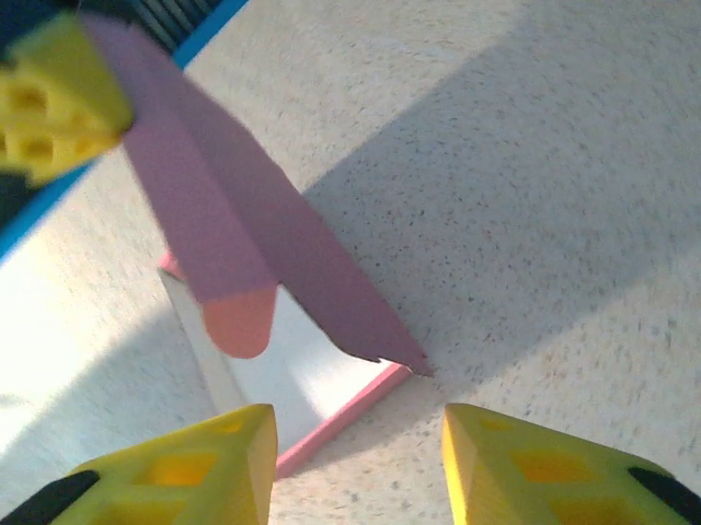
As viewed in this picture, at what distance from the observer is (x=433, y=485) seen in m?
0.245

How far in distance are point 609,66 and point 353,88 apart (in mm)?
219

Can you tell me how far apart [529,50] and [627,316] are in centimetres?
23.8

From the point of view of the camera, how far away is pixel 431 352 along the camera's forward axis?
279mm

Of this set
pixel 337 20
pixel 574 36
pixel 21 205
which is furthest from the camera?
pixel 21 205

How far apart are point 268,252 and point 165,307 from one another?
28.6 centimetres

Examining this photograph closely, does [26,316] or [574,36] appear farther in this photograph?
[26,316]

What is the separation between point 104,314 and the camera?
1.372 ft

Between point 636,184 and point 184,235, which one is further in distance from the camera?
point 636,184

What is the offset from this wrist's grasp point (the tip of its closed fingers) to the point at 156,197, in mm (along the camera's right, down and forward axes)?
(-64, -57, 44)

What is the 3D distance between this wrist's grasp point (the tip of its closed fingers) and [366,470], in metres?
0.193

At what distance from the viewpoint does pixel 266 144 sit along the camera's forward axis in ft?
1.424

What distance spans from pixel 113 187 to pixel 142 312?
0.199 meters

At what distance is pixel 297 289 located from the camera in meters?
0.142

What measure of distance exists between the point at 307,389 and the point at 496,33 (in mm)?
345

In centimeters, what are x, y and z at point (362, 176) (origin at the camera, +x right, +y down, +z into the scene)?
(0.8, -7.7, 36.7)

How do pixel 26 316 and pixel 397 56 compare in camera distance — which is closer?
pixel 397 56

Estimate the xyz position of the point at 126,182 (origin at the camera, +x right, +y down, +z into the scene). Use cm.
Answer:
(-26.7, -10.0, 50.4)

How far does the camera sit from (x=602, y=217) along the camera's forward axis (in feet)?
0.897

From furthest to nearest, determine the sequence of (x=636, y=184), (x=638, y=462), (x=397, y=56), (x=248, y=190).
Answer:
(x=397, y=56)
(x=636, y=184)
(x=248, y=190)
(x=638, y=462)

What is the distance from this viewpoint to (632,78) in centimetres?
30.8

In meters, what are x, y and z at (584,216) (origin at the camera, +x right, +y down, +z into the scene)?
(0.152, -0.033, 0.279)

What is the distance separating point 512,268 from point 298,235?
0.515 feet

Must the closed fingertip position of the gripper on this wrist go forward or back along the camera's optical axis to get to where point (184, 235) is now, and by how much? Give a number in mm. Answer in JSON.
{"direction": "forward", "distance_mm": 37}

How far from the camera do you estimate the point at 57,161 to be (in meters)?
0.153

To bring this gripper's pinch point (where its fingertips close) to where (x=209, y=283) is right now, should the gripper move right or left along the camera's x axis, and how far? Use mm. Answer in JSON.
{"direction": "left", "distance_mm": 41}

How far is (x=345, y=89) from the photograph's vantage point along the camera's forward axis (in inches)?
16.71
